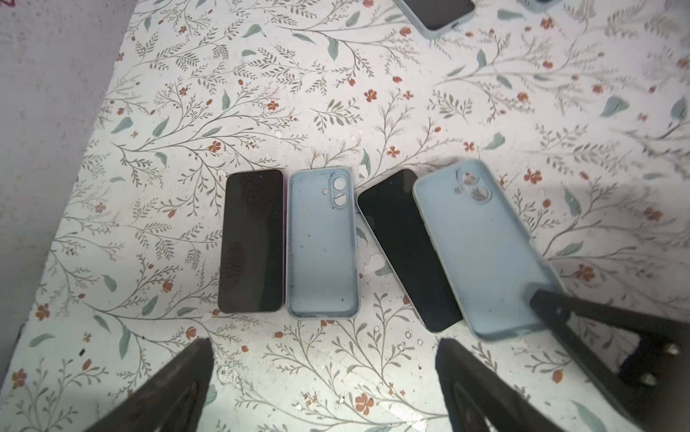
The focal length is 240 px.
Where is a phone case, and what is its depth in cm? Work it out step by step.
Location: (322, 240)
Opposite edges: (287, 243), (355, 242)
Span in the image = √((355 − 287)² + (243 − 242)²) = 68 px
True span ≈ 7.4 cm
Distance = focal length × true span ÷ span in the image = 240 × 7.4 ÷ 68 = 26.1 cm
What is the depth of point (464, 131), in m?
0.279
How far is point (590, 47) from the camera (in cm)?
28.7
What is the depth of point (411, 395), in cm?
21.7
